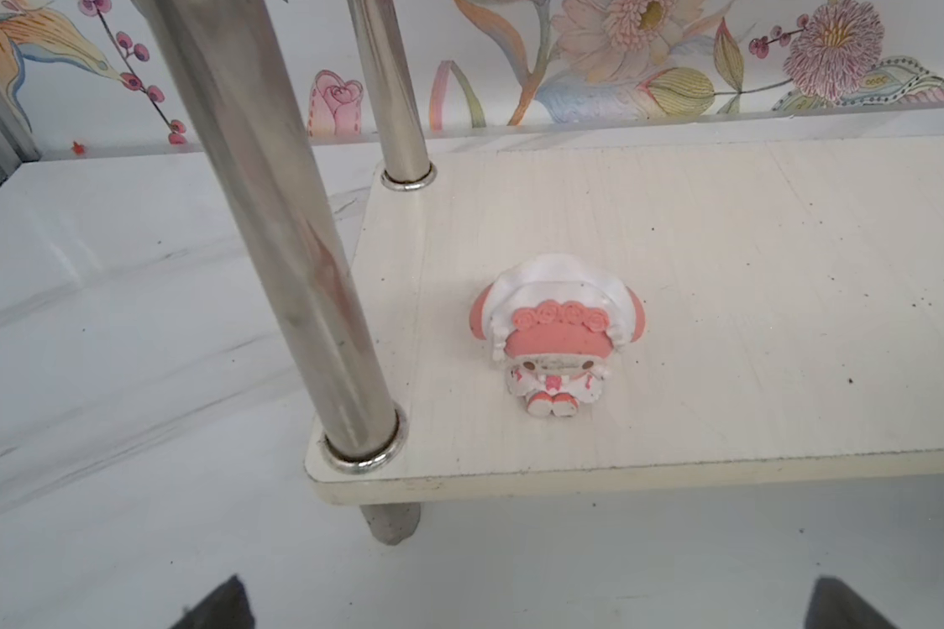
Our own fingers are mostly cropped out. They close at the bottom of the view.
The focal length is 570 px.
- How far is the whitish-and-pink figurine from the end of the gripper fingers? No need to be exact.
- Right now, the whitish-and-pink figurine is 96 mm from the gripper tips.
